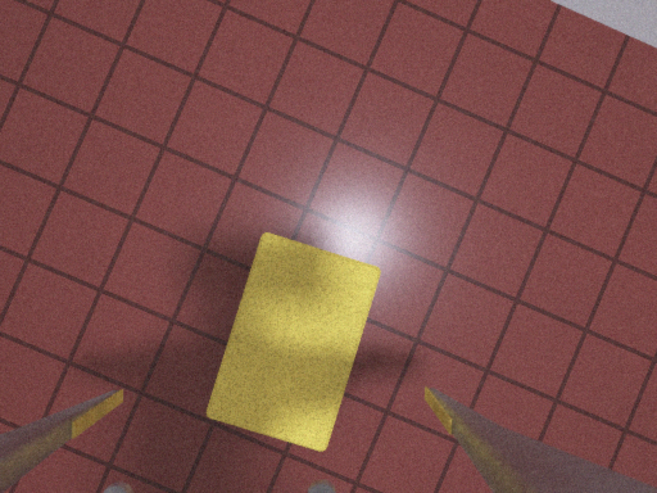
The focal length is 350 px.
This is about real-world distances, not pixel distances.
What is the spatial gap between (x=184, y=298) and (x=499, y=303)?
0.206m

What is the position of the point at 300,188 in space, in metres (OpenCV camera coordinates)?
(-0.018, -0.038, 0.232)

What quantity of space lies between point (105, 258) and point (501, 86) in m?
0.282

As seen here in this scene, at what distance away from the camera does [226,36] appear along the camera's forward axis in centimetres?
23.1

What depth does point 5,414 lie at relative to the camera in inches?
8.92

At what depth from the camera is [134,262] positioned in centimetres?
22.9

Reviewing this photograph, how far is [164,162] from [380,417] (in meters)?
0.217

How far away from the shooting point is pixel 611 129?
0.236m

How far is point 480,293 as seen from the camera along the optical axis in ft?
0.766

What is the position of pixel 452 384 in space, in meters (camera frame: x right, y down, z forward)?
(0.081, 0.090, 0.233)

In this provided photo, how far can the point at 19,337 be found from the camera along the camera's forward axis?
0.745ft

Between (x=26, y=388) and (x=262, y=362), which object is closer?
(x=262, y=362)

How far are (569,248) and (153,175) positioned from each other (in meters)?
0.277

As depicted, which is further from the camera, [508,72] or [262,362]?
[508,72]

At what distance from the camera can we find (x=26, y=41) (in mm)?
229

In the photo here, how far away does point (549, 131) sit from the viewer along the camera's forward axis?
0.235 meters
